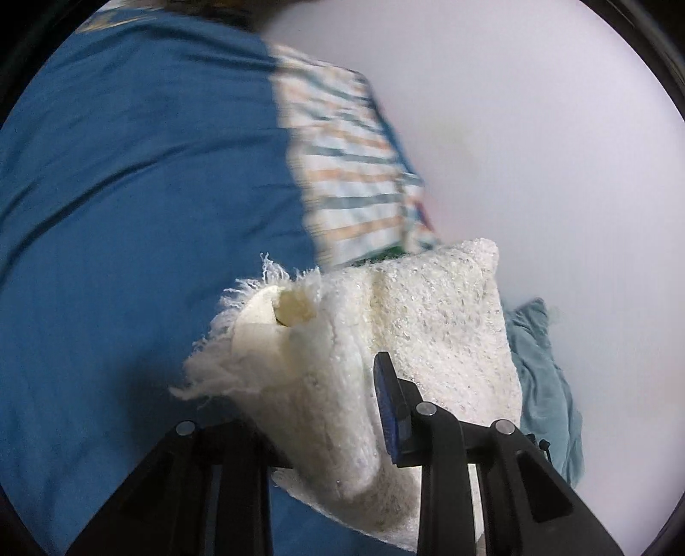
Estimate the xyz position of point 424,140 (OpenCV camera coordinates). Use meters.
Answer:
(0.336, -0.639, 0.928)

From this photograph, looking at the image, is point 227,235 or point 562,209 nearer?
point 227,235

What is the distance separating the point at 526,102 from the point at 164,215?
4.016ft

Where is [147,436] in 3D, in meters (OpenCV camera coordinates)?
(-0.170, 0.124, 0.151)

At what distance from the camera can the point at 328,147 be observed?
1.559 ft

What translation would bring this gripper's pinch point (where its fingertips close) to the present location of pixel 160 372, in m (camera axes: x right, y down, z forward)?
(-0.160, 0.035, 0.049)

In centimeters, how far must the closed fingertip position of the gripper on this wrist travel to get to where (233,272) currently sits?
19.4

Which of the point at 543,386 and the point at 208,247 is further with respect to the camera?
the point at 543,386

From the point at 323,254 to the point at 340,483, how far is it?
1.141ft

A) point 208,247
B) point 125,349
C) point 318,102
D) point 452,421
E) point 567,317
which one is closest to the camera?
point 452,421

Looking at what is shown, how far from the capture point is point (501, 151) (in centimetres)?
79.7

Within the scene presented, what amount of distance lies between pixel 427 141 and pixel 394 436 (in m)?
1.140

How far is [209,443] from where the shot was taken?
63 mm

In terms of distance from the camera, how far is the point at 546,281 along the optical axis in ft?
2.927

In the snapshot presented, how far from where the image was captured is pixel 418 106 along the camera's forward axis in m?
0.870

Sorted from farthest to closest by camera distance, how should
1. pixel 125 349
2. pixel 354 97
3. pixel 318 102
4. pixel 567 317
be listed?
pixel 567 317 > pixel 354 97 > pixel 318 102 > pixel 125 349

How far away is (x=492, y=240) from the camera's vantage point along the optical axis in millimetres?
961

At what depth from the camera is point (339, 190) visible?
0.474 m

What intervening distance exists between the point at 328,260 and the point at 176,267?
9.38 inches

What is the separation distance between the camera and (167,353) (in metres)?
0.190

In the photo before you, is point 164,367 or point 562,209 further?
point 562,209

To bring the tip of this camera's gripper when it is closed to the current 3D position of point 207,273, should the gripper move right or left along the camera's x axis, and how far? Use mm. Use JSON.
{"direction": "left", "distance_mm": 141}

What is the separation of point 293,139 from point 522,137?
937 mm

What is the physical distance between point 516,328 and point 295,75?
47.29 inches

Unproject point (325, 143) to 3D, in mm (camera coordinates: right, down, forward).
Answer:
(-40, -304, 470)

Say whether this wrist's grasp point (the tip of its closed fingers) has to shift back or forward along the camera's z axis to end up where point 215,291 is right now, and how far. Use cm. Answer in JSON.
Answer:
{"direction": "forward", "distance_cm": 11.6}

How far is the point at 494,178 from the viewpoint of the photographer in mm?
861
